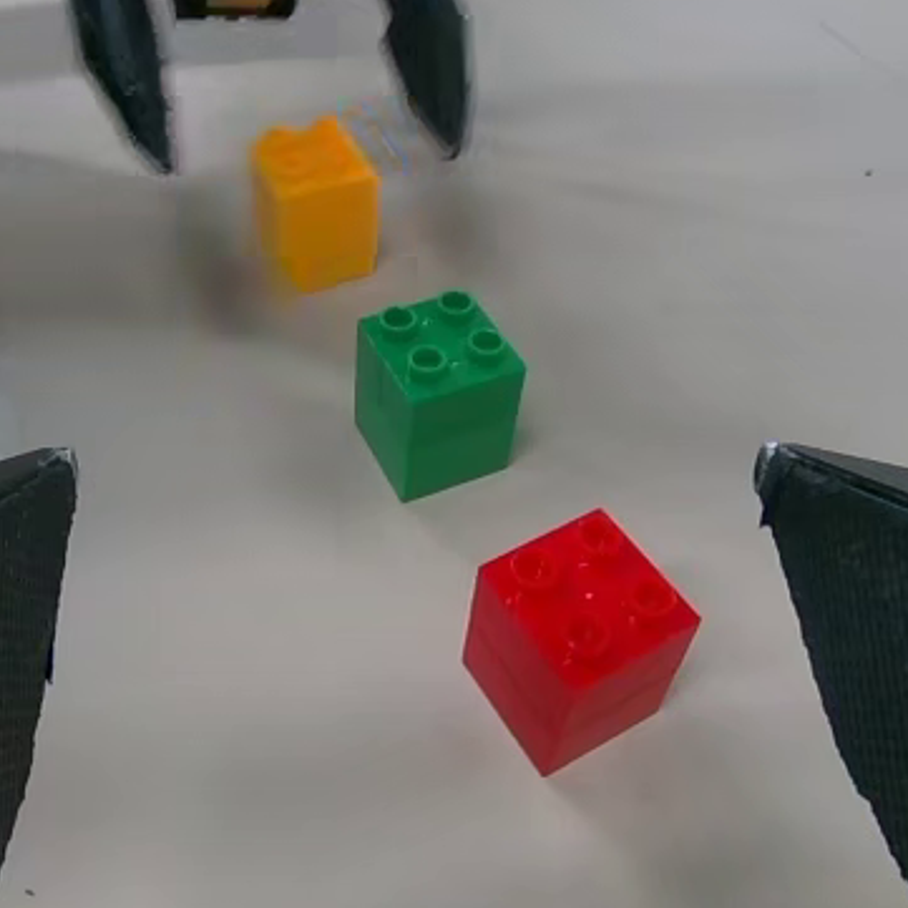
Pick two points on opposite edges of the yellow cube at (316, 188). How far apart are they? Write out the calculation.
Real size ≈ 4.6 cm
Opposite edges: (311, 125), (324, 288)
Size in pixels = sqrt((324 - 311)^2 + (288 - 125)^2) = 164 px
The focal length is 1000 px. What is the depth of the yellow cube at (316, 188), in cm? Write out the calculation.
Depth = focal length * real size / size in pixels = 1000 * 4.6 / 164 = 28.0 cm
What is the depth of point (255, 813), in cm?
18.8
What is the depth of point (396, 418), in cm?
22.7
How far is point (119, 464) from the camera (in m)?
0.249
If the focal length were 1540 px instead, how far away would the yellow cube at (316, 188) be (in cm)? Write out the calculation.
Depth = focal length * real size / size in pixels = 1540 * 4.6 / 164 = 43.2 cm
